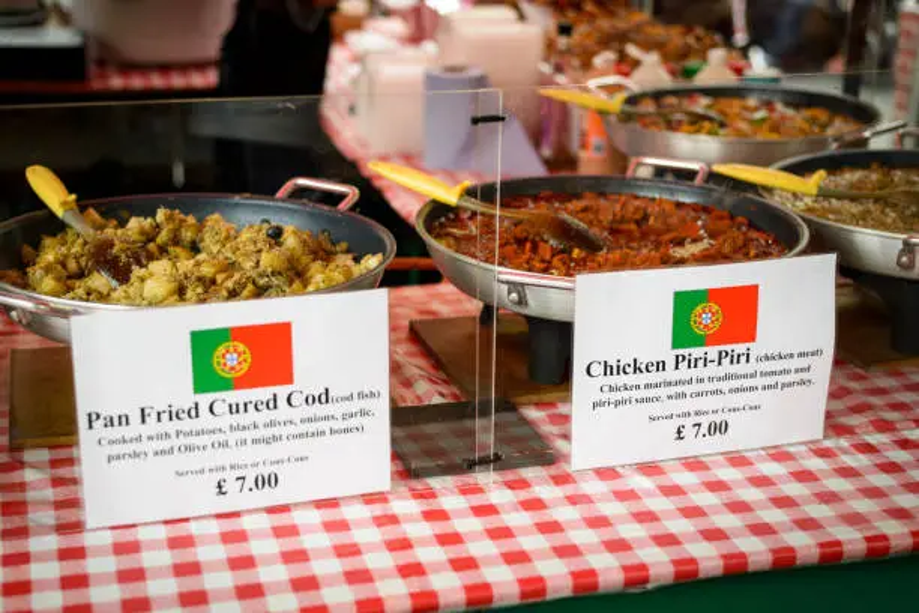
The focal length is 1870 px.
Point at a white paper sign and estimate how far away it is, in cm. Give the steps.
Location: (230, 404)
Edge pixels: (80, 428), (386, 380)
Size in pixels = √((386 - 80)² + (428 - 380)²) = 310 px
Real size ≈ 30.5 cm
Distance = focal length × real size / size in pixels = 1870 × 30.5 / 310 = 184.0 cm
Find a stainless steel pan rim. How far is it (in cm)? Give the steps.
Location: (553, 286)
Edge pixels: (445, 277), (793, 214)
Size in pixels = √((793 - 445)² + (277 - 214)²) = 354 px
Real size ≈ 37.2 cm
Distance = focal length × real size / size in pixels = 1870 × 37.2 / 354 = 196.5 cm
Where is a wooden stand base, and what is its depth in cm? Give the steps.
Location: (506, 362)
Edge pixels: (410, 322), (569, 398)
Size in pixels = √((569 - 410)² + (398 - 322)²) = 176 px
Real size ≈ 20.1 cm
Distance = focal length × real size / size in pixels = 1870 × 20.1 / 176 = 213.6 cm
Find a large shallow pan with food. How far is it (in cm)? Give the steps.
Location: (560, 289)
Edge pixels: (434, 262), (792, 214)
Size in pixels = √((792 - 434)² + (262 - 214)²) = 361 px
Real size ≈ 38.7 cm
Distance = focal length × real size / size in pixels = 1870 × 38.7 / 361 = 200.5 cm
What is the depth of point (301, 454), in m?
1.88
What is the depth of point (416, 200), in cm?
213.3
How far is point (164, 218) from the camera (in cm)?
209.1
